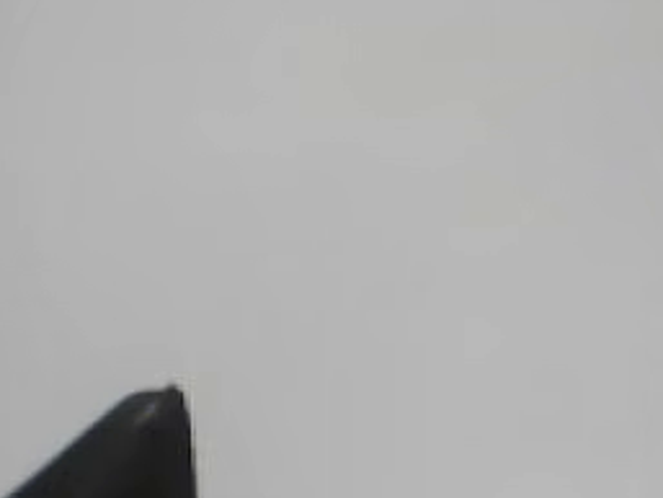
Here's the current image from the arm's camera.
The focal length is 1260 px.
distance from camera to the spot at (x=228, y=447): 388mm
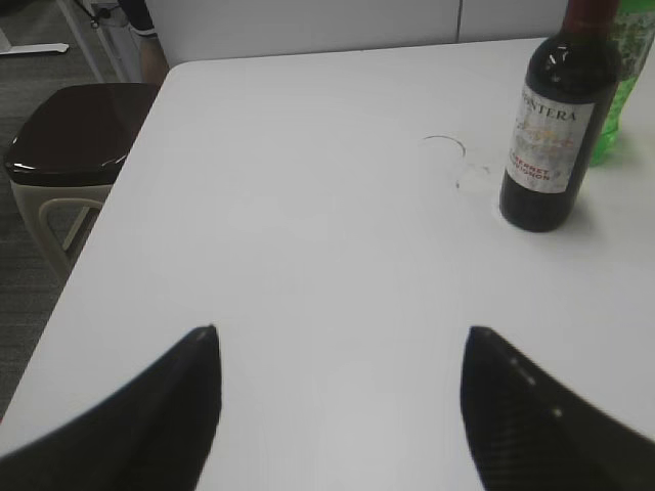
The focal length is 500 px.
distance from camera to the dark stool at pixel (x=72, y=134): 985mm
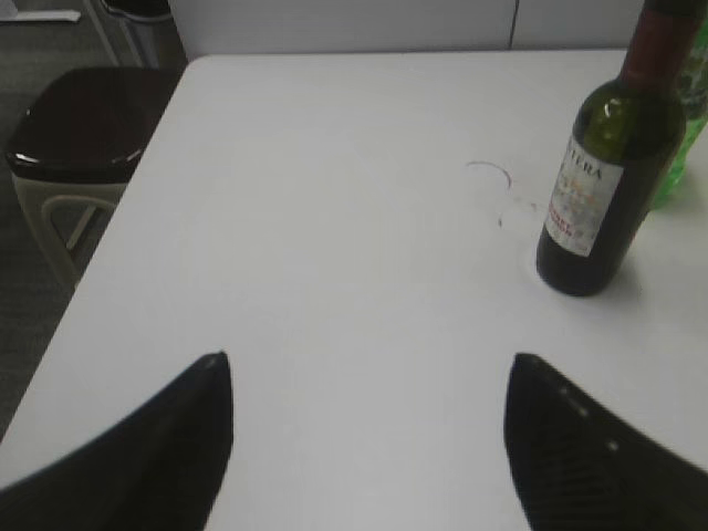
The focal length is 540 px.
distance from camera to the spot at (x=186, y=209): 494mm
